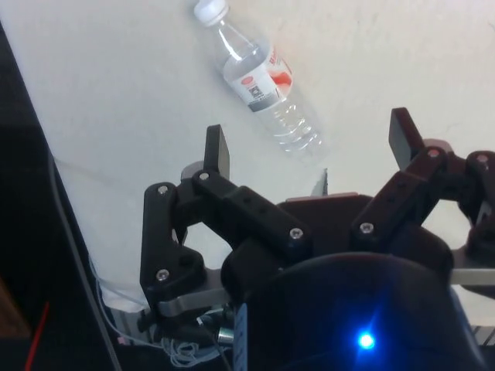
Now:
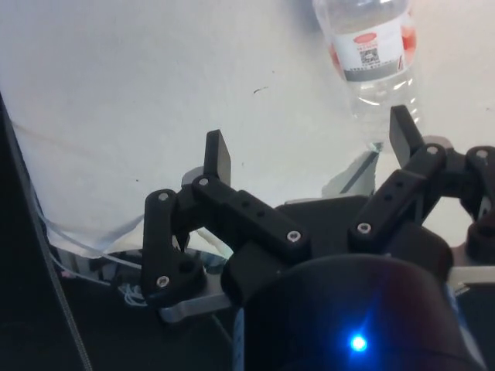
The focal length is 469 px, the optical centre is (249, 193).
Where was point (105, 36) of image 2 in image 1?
[113, 116]
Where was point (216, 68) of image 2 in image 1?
[186, 127]
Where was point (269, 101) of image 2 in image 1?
[230, 148]
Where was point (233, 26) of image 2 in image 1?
[189, 97]
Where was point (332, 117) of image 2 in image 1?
[280, 155]
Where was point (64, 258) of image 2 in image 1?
[117, 320]
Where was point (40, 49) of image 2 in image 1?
[77, 131]
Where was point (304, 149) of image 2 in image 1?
[270, 185]
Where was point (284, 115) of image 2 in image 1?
[244, 157]
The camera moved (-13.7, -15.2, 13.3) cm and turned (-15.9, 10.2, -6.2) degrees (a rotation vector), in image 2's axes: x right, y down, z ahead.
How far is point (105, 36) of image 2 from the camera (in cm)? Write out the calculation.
Match in image 1: (113, 116)
Lens distortion: small
Corrected for the turn = (113, 116) rotated by (15.9, -10.2, 6.2) degrees = (16, -63)
Disparity in y = -63 - 36 = -99 px
Pixels from centre = -63 - 193 = -256 px
Depth = (focal length × move down - pixels from centre × move ahead) / disparity = (469 × (-15.2) - (-256) × 13.3) / (-99) = (-7128.8 - (-3404.8)) / (-99) = -3724 / (-99) = 37.6 cm
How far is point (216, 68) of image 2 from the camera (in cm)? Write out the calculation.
Match in image 1: (186, 127)
Lens distortion: small
Corrected for the turn = (186, 127) rotated by (15.9, -10.2, 6.2) degrees = (104, -34)
Disparity in x = 104 - 216 = -112 px
Pixels from centre = 104 - 249 = -145 px
Depth = (focal length × move right - pixels from centre × move ahead) / disparity = (469 × (-13.7) - (-145) × 13.3) / (-112) = (-6425.3 - (-1928.5)) / (-112) = -4496.8 / (-112) = 40.1 cm
